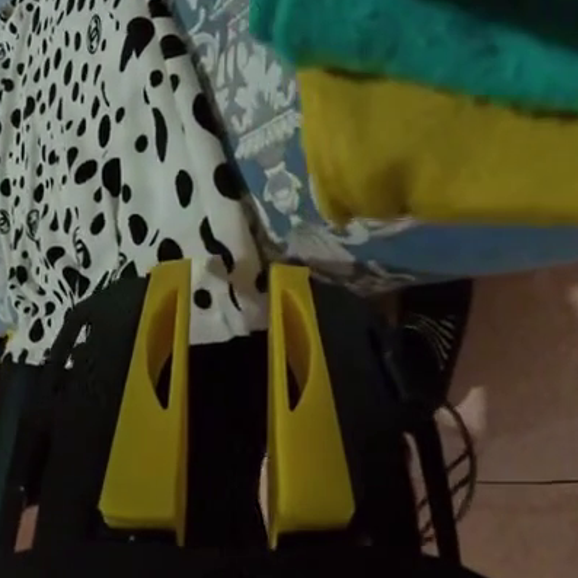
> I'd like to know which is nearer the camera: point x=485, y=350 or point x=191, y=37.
point x=191, y=37
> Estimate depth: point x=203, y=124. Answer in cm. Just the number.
22.1
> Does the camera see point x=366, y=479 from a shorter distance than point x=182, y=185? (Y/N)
Y
